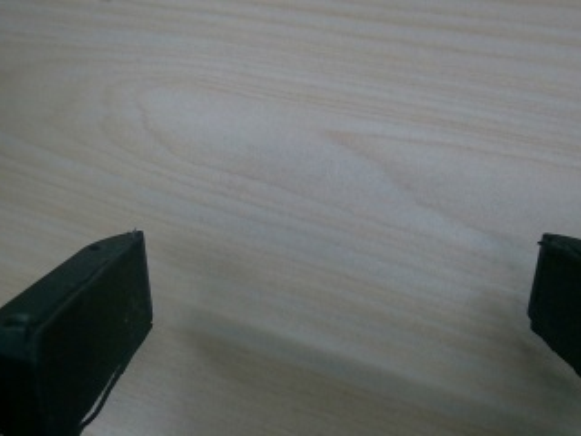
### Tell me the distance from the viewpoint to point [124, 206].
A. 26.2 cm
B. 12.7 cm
B. 12.7 cm

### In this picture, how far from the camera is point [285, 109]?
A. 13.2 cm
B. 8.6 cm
A. 13.2 cm

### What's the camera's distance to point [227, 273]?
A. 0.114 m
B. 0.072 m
A. 0.114 m

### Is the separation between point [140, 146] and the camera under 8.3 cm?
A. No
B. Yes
A. No

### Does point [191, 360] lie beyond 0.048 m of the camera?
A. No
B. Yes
B. Yes

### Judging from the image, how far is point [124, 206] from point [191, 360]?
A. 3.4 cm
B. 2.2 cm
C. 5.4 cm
C. 5.4 cm

